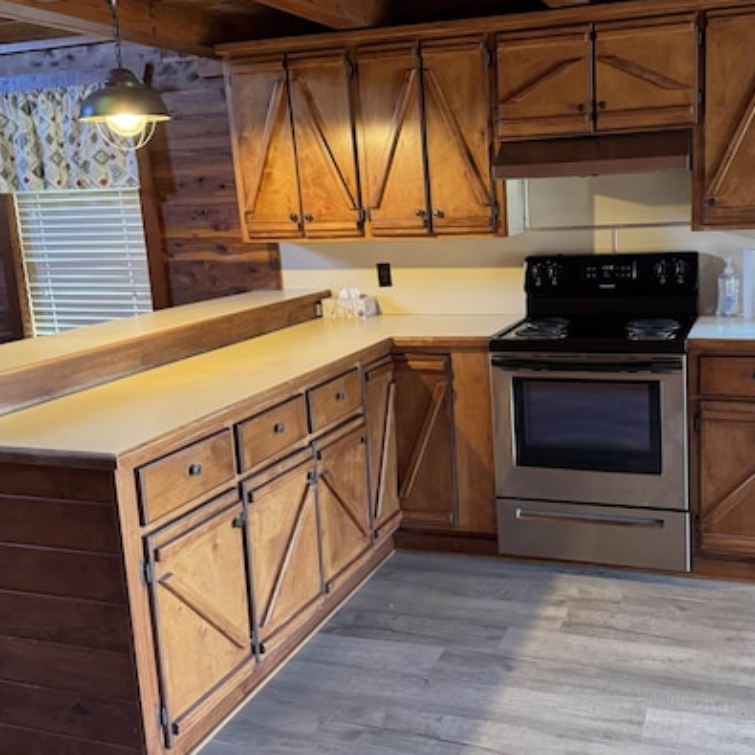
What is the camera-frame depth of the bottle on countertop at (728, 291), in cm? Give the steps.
Edges: (729, 260), (727, 317)
Real span across the view ≈ 24.0 cm
Span in the image = sqrt((729 - 727)^2 + (317 - 260)^2) = 57 px
Focal length ≈ 840 px
Distance from the camera = focal length * real span / span in the image = 840 * 24.0 / 57 = 353.7 cm
